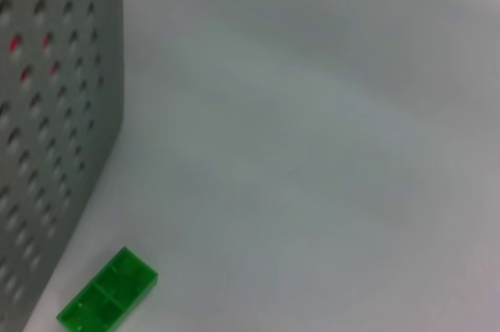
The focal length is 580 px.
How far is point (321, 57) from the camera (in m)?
0.26
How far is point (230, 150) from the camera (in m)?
0.23
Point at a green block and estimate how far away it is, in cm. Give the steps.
Position in the image: (107, 297)
Opposite edges: (89, 281), (126, 315)
Size in the image = √((126 - 89)² + (315 - 281)²) = 50 px
Physical size ≈ 1.7 cm
Depth = focal length · physical size / size in the image = 580 · 1.7 / 50 = 19.7 cm
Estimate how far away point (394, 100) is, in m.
0.25
